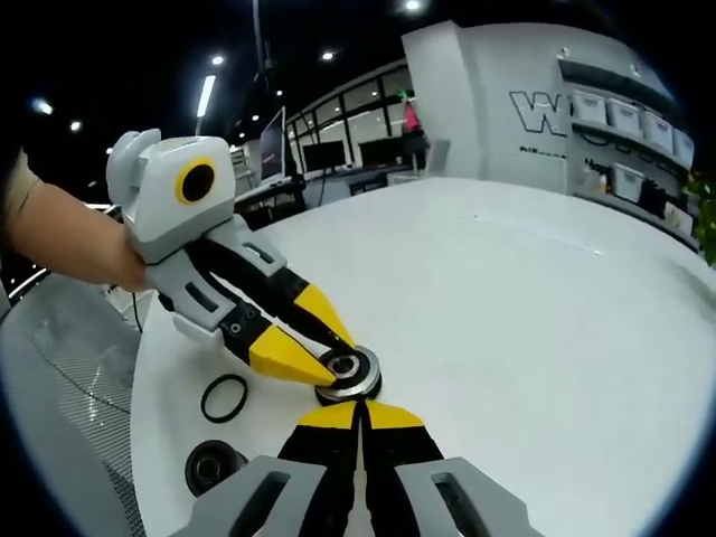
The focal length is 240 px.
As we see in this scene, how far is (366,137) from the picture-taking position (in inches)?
128.43

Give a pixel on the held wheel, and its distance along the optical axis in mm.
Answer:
(351, 370), 130 mm

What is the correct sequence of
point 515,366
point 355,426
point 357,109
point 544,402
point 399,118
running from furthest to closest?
point 357,109 → point 399,118 → point 515,366 → point 544,402 → point 355,426

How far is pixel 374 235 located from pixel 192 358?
12.34 inches

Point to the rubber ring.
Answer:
(207, 399)

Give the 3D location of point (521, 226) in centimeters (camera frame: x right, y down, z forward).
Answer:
(28.7, -10.2, 34.1)

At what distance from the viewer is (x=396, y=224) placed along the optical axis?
1.387 ft

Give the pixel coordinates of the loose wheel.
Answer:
(214, 465)

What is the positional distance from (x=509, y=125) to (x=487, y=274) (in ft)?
7.276

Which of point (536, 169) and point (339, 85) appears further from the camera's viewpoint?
point (339, 85)

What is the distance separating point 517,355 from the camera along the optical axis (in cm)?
13.4

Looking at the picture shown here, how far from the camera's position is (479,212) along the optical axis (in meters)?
0.436

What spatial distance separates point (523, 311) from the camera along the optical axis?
169mm

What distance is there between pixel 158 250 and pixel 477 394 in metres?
0.197

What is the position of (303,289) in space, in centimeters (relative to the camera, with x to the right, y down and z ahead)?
(-3.5, 0.3, 14.5)

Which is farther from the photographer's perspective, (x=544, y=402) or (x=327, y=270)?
(x=327, y=270)

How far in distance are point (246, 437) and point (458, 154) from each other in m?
2.351

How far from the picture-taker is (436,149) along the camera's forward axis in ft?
5.552

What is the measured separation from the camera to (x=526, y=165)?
816 millimetres

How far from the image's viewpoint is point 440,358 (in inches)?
5.92
